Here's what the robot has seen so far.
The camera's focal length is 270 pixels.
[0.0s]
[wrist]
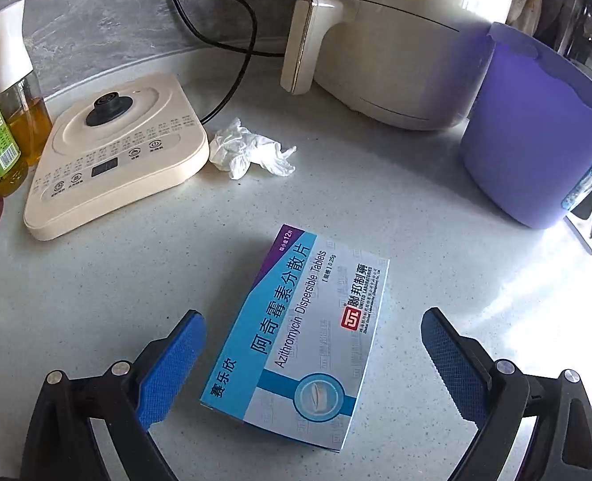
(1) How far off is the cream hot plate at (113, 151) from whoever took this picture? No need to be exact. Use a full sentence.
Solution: From the viewpoint of this photo, the cream hot plate at (113, 151) is 0.18 metres away.
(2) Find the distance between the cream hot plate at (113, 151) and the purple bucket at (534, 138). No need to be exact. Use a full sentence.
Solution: A string stretched from the cream hot plate at (113, 151) to the purple bucket at (534, 138) would measure 0.34 metres.
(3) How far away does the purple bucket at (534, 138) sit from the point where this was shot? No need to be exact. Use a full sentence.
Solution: In this image, the depth of the purple bucket at (534, 138) is roughly 0.15 metres.
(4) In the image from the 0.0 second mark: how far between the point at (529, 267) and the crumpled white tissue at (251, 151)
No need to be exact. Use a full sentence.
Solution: The distance separating the point at (529, 267) and the crumpled white tissue at (251, 151) is roughly 0.26 metres.
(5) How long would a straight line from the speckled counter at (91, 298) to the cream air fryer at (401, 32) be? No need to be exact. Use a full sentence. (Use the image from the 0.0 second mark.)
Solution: distance from the speckled counter at (91, 298) to the cream air fryer at (401, 32) is roughly 0.32 metres
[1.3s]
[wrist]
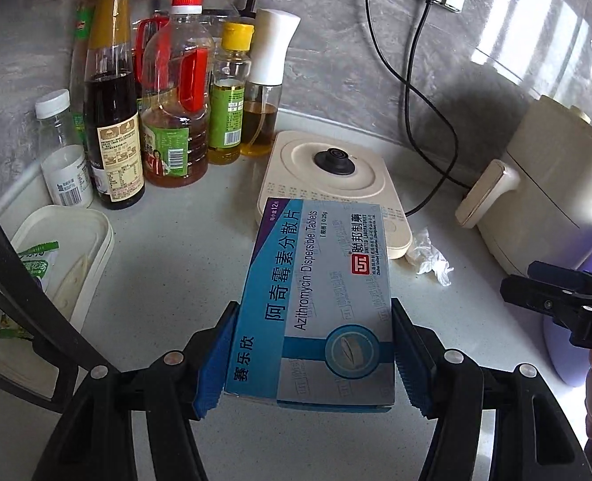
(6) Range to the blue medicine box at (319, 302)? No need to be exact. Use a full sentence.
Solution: Seen from the camera, the blue medicine box at (319, 302) lies at a depth of 0.11 metres.
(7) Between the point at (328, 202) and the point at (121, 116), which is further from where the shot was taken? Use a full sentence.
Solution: Out of the point at (121, 116) and the point at (328, 202), the one further from the camera is the point at (121, 116).
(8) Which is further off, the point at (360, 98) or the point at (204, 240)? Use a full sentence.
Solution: Comparing the point at (360, 98) with the point at (204, 240), the object at greater depth is the point at (360, 98).
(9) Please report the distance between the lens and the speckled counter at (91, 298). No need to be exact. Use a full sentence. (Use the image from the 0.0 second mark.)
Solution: The speckled counter at (91, 298) appears at a camera distance of 0.13 metres.
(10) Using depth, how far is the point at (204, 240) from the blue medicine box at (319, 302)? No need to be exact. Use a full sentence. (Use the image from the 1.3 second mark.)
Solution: The blue medicine box at (319, 302) lies at a distance from the point at (204, 240) of about 0.18 metres.
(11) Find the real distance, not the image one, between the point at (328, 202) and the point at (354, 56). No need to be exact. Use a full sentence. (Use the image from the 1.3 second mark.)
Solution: The 3D distance between the point at (328, 202) and the point at (354, 56) comes to 0.32 metres.
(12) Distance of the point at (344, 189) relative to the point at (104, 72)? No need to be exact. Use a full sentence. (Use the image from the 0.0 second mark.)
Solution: The actual distance between the point at (104, 72) and the point at (344, 189) is close to 0.34 metres.
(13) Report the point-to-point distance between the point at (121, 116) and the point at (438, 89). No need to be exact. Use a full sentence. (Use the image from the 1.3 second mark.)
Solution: The real-world distance between the point at (121, 116) and the point at (438, 89) is approximately 0.43 metres.
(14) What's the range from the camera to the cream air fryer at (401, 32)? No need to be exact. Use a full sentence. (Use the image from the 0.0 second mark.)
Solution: The cream air fryer at (401, 32) has a depth from the camera of 0.18 metres.
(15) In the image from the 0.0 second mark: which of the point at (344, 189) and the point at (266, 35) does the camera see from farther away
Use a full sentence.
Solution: Of the point at (344, 189) and the point at (266, 35), the one farther from the camera is the point at (266, 35).
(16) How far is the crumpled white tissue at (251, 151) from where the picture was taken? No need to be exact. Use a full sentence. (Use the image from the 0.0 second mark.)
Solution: The camera sees the crumpled white tissue at (251, 151) at a depth of 0.19 metres.
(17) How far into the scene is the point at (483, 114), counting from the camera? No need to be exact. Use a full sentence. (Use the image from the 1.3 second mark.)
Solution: Relative to the camera, the point at (483, 114) sits at a depth of 0.35 metres.
